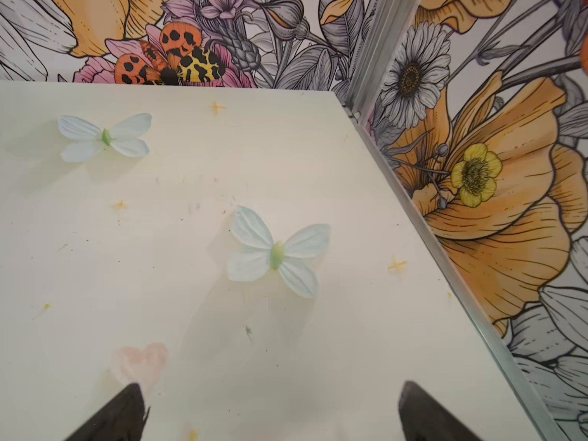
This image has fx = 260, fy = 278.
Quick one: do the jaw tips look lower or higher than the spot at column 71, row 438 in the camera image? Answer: higher
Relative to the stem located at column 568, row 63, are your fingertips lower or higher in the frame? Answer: lower
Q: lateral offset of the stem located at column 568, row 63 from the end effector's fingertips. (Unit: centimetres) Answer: 24.5 right
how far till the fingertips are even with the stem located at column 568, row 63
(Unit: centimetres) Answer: 19.5
